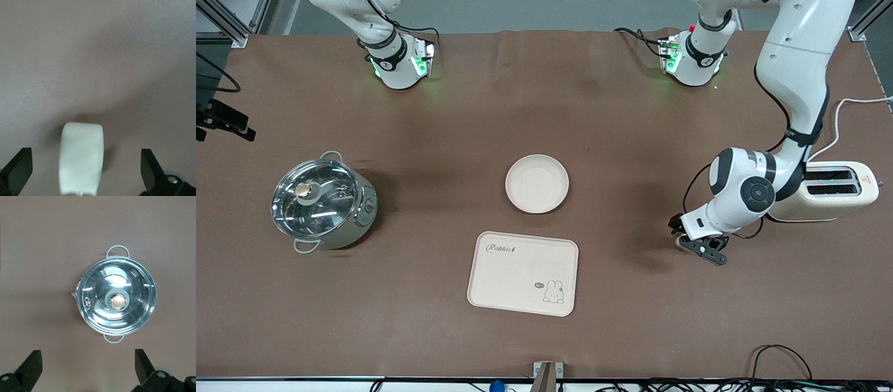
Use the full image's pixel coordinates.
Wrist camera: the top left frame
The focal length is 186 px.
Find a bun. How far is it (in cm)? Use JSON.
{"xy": [81, 159], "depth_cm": 15.3}
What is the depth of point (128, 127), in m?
0.188
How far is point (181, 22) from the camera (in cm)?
17.9
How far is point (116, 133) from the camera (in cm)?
18.9
